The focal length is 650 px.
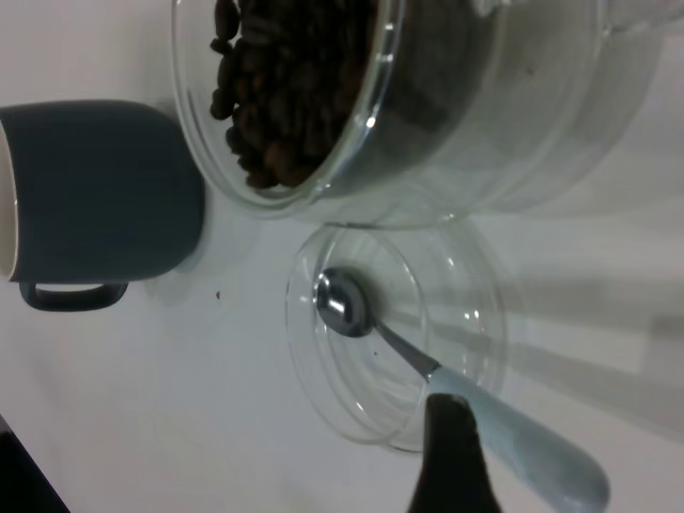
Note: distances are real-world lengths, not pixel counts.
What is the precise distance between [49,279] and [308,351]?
0.13 metres

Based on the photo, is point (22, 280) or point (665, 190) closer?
point (665, 190)

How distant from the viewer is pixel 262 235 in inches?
11.68

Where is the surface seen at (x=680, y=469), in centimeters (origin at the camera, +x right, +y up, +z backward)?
(8.3, -5.0, -15.9)

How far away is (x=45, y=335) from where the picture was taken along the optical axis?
61.3 centimetres

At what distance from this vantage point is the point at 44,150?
0.29 meters

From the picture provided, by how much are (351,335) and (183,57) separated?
0.604 ft

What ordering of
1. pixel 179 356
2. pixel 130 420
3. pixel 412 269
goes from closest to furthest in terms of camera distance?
pixel 412 269 → pixel 179 356 → pixel 130 420

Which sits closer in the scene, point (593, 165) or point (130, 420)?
point (593, 165)

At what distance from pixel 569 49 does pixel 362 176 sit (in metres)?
0.07

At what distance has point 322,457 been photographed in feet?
0.92

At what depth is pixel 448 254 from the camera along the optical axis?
8.26 inches

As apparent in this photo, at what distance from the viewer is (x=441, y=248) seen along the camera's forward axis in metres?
0.21

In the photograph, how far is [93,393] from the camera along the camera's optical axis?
52.0 centimetres

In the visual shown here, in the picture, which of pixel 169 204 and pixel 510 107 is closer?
pixel 510 107

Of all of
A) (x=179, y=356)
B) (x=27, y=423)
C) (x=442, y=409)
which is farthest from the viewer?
(x=27, y=423)

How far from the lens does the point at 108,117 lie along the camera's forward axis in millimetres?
313

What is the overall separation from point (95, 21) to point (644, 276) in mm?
389

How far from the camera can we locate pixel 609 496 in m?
0.17

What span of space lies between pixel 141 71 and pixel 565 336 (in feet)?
0.98

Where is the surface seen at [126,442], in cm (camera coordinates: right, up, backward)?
(-15.1, -13.0, -47.2)

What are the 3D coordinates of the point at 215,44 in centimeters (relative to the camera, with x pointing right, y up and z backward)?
(-3.2, 5.7, -17.2)

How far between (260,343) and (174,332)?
0.315 feet
